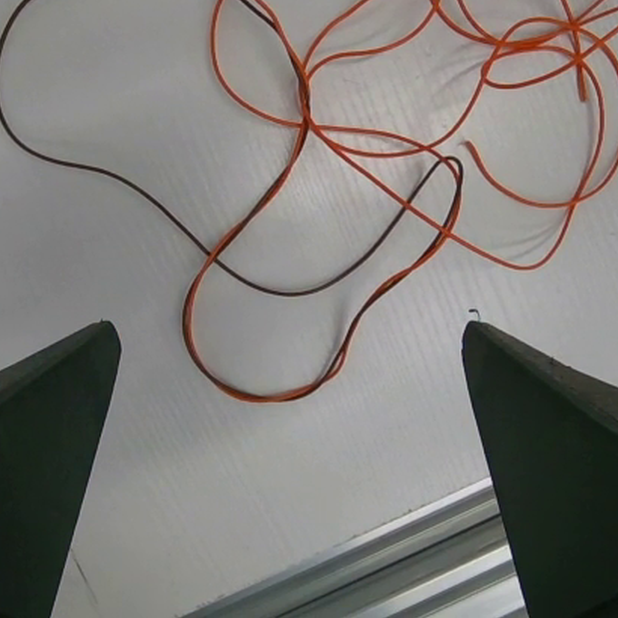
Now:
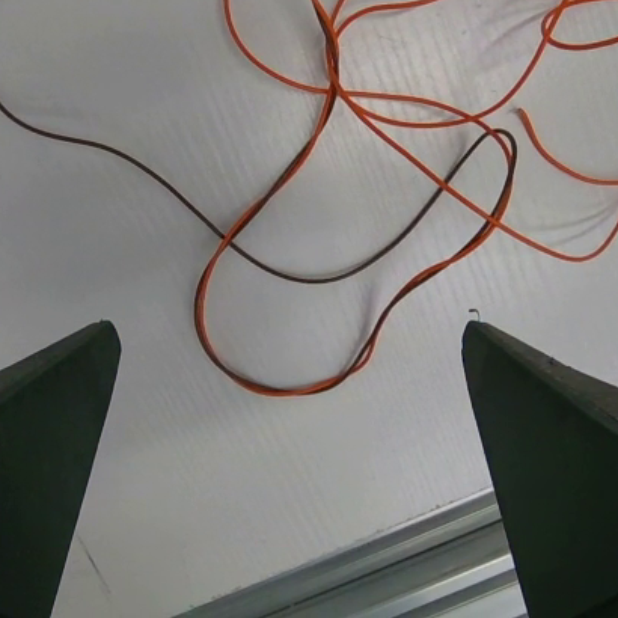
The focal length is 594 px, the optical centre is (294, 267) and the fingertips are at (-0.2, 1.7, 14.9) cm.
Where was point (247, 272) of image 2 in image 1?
[231, 286]
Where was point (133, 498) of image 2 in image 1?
[122, 505]
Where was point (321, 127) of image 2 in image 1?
[296, 156]
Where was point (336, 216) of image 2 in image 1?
[310, 236]
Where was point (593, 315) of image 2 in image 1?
[542, 323]
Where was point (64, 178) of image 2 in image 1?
[68, 201]
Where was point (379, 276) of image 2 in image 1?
[349, 289]
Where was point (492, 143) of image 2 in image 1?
[444, 169]
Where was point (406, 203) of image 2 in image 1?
[371, 224]
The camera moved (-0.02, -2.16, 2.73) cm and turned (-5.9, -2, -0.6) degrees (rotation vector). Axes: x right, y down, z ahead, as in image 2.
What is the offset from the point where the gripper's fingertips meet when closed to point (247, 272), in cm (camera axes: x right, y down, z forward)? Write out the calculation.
In image 1: (231, 286)
Lens distortion: small
Corrected for the turn = (231, 286) rotated by (5.9, 2, 0.6) degrees = (252, 224)
Shift in y = 224 - 272 = -48 px
Pixels from centre = 224 - 267 = -43 px
Depth = (focal length × move down - pixels from centre × move ahead) / shift = (594 × (-2.16) - (-43) × 2.73) / (-48) = (-1283.04 - (-117.39)) / (-48) = -1165.65 / (-48) = 24.3 cm
Right of the camera = (x - centre x) × depth / focal length = (247 - 294) × 24.3 / 594 = -1.9 cm
Down from the camera = (y - centre y) × depth / focal length = (272 - 267) × 24.3 / 594 = 0.2 cm
From the fingertips = (right, down, depth) - fingertips = (-1.9, 0.2, 24.3) - (-0.2, 1.7, 14.9) = (-1.7, -1.5, 9.4) cm
Would the fingertips close on that exact spot? no
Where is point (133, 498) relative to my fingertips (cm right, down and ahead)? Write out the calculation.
In image 1: (122, 505)
Lens distortion: small
Corrected for the turn = (122, 505) rotated by (5.9, 2, 0.6) degrees = (148, 433)
Shift in y = 433 - 498 = -65 px
Pixels from centre = 433 - 267 = 166 px
Depth = (focal length × move down - pixels from centre × move ahead) / shift = (594 × (-2.16) - 166 × 2.73) / (-65) = (-1283.04 - 453.18) / (-65) = -1736.22 / (-65) = 26.7 cm
Right of the camera = (x - centre x) × depth / focal length = (133 - 294) × 26.7 / 594 = -7.2 cm
Down from the camera = (y - centre y) × depth / focal length = (498 - 267) × 26.7 / 594 = 10.4 cm
From the fingertips = (right, down, depth) - fingertips = (-7.2, 10.4, 26.7) - (-0.2, 1.7, 14.9) = (-7.0, 8.7, 11.8) cm
Would the fingertips close on that exact spot? no
